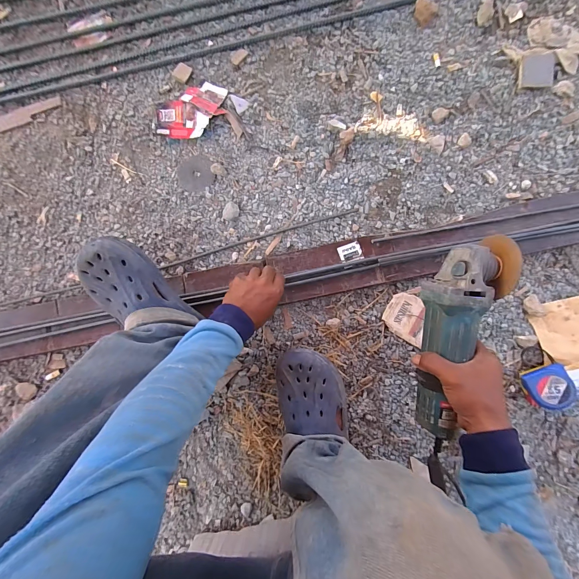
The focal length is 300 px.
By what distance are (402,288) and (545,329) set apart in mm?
257

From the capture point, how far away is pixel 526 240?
1.730 ft

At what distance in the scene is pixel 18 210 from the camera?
23.33 inches

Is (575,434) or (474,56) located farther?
(474,56)

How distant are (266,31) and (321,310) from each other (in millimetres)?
575

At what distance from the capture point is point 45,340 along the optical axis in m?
0.548

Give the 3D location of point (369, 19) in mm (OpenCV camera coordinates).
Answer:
(161, -542, 593)

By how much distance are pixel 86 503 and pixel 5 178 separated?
0.693m

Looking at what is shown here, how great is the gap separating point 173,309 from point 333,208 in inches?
13.40

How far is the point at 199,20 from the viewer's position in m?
0.609

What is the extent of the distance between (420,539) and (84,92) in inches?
33.68

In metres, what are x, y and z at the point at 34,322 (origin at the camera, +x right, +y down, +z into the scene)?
(-0.473, 0.061, 0.550)

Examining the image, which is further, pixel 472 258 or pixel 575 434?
pixel 575 434

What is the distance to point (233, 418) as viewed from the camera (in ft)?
1.753

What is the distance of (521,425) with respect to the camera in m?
0.524

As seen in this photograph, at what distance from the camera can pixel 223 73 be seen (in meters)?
0.602

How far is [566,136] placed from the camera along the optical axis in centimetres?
55.8

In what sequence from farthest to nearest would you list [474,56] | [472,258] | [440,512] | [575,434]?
[474,56], [575,434], [472,258], [440,512]

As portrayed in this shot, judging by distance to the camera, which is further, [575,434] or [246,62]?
[246,62]

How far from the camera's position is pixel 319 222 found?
0.565 metres

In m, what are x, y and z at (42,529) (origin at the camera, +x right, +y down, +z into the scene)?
(-0.161, 0.157, 0.193)

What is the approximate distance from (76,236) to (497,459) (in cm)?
74.9

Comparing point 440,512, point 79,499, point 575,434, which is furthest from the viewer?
point 575,434
